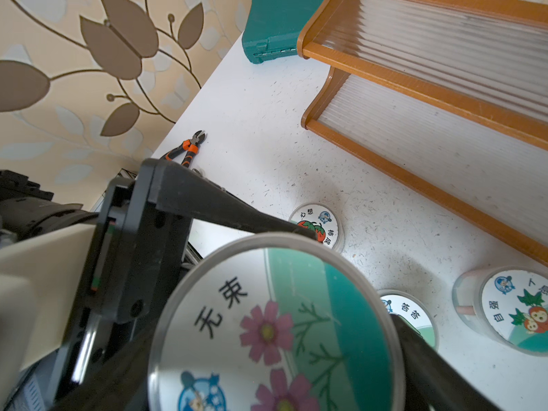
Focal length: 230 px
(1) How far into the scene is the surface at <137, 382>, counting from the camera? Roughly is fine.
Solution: 8 centimetres.
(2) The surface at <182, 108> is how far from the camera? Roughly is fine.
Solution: 68 centimetres.
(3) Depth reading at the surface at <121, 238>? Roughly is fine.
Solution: 10 centimetres.
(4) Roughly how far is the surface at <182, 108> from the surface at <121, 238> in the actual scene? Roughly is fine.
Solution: 68 centimetres.
